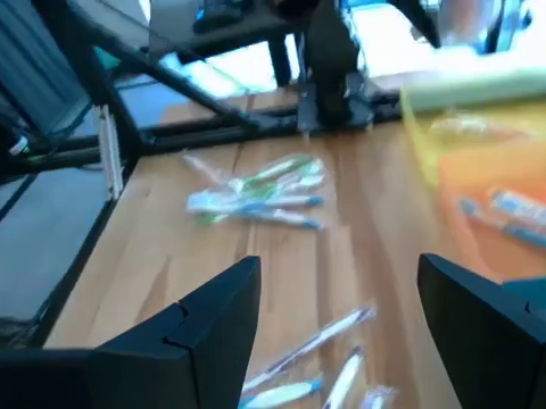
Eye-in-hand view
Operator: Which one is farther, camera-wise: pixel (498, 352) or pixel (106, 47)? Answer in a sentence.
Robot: The more distant is pixel (106, 47).
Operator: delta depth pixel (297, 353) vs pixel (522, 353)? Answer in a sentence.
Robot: It's 29.6 cm deeper.
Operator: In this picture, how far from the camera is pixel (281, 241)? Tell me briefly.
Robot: About 47.0 cm from the camera.
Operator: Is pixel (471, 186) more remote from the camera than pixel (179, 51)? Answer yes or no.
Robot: No
